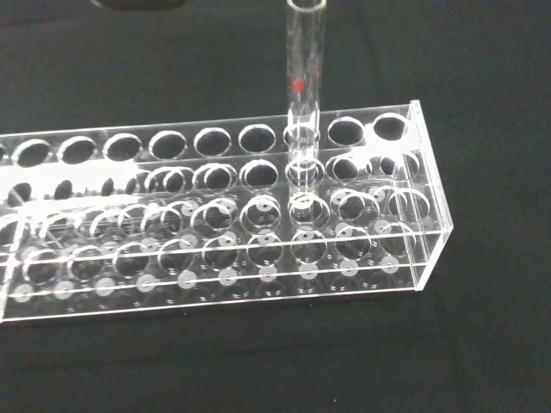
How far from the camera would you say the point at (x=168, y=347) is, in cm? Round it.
29 centimeters

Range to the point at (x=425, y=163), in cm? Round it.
27 centimeters

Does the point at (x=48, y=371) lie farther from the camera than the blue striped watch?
not in frame

